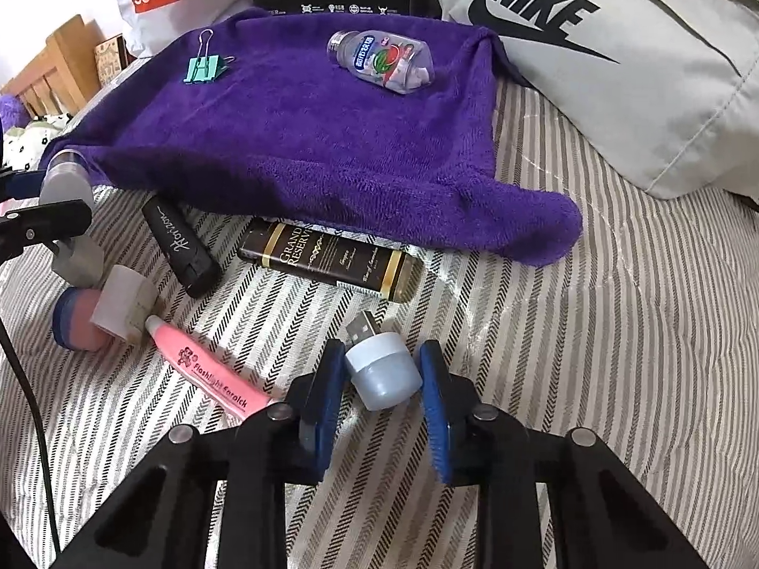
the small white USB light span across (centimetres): 2.2
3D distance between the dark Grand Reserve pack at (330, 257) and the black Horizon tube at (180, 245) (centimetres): 7.9
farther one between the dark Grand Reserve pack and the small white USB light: dark Grand Reserve pack
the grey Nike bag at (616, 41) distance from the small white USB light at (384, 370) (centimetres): 22.0
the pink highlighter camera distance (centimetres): 11.1
